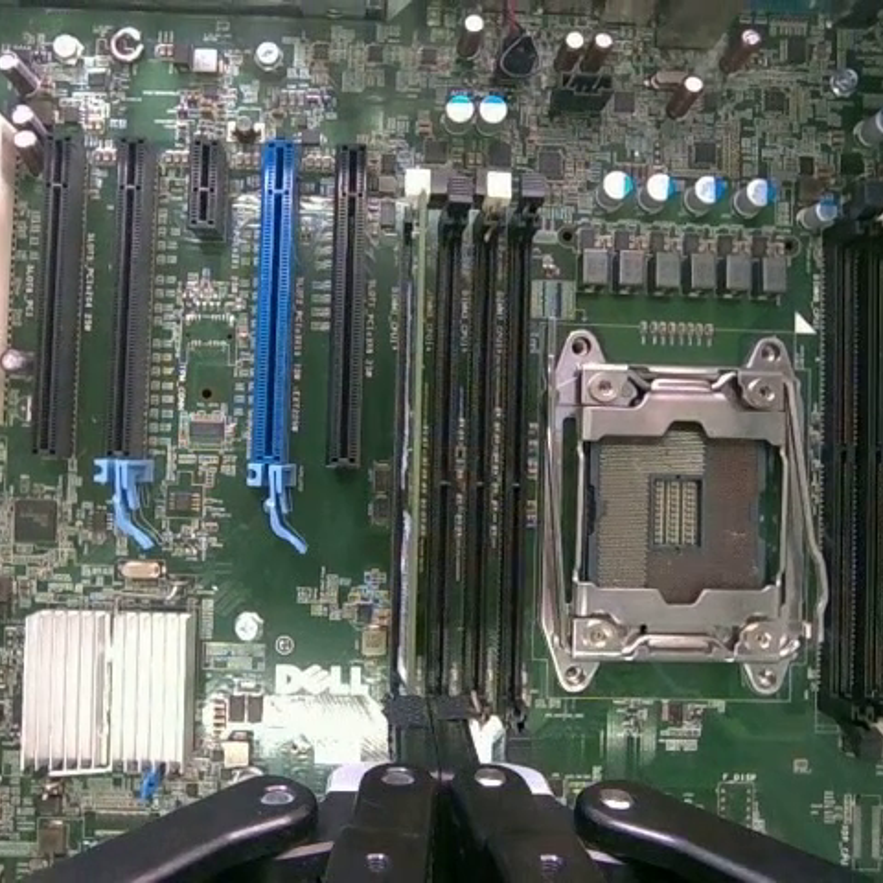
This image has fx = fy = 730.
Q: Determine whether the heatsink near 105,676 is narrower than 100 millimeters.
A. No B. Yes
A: B. Yes
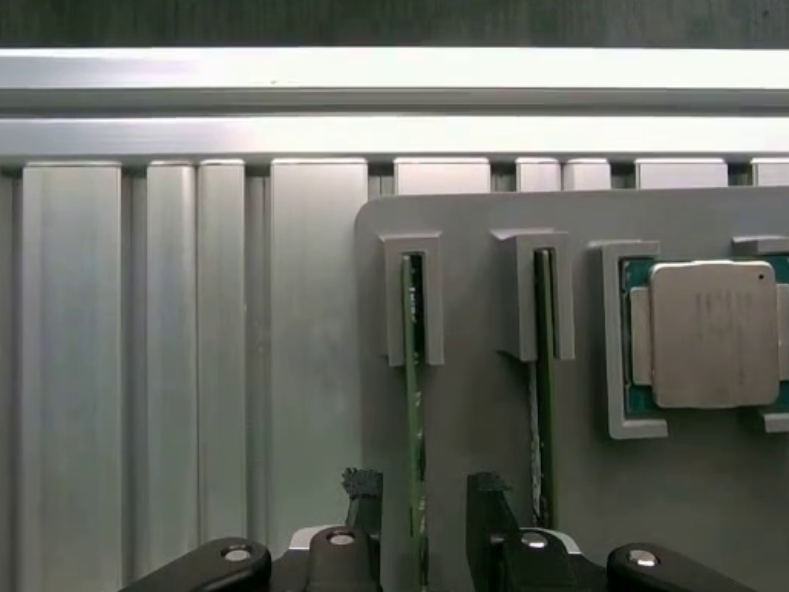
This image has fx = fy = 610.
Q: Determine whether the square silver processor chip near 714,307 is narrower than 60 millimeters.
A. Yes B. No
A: A. Yes
